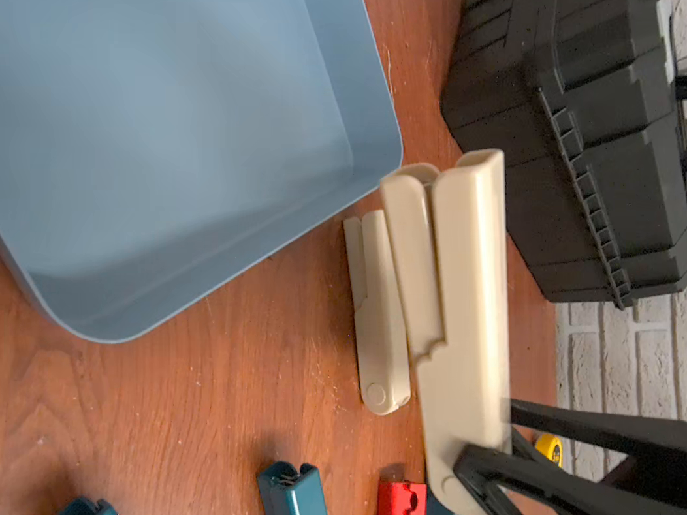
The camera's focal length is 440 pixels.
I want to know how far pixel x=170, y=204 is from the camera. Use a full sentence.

In this image, the depth of pixel x=170, y=204 is roughly 23.4 cm.

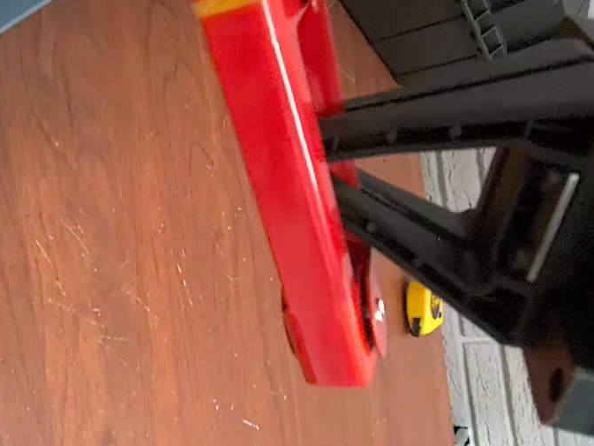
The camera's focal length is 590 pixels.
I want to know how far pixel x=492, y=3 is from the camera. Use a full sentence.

In this image, the depth of pixel x=492, y=3 is roughly 55.4 cm.

